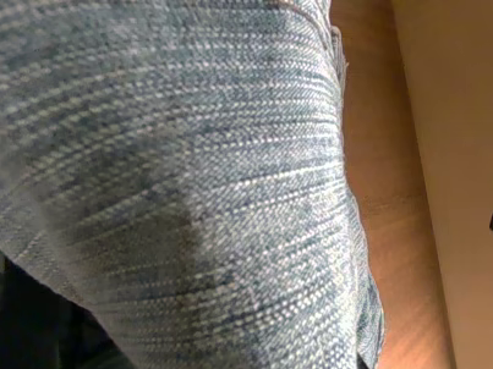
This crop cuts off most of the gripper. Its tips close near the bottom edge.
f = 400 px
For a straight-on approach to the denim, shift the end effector 27 mm left and 59 mm up.
